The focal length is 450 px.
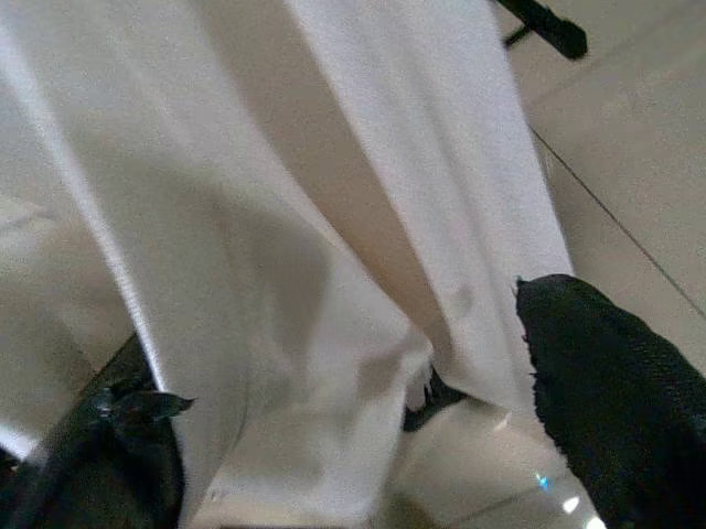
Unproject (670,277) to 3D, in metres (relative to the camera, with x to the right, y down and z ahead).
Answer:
(0.463, 0.021, 0.640)

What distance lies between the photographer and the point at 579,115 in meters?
0.803

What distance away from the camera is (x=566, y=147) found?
790 millimetres

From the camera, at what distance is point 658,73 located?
0.787 meters

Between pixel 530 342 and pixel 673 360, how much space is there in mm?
38

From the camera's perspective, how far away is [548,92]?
83.3 centimetres

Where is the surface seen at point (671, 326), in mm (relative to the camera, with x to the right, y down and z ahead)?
(448, 89, 617)

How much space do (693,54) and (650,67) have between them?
0.220ft

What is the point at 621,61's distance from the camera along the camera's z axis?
0.811m

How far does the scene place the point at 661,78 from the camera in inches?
30.81

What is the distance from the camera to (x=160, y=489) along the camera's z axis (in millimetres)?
70

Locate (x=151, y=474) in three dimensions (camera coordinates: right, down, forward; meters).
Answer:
(-0.030, 0.032, 0.068)

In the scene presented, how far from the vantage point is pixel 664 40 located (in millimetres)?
801

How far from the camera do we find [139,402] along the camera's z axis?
6.7cm
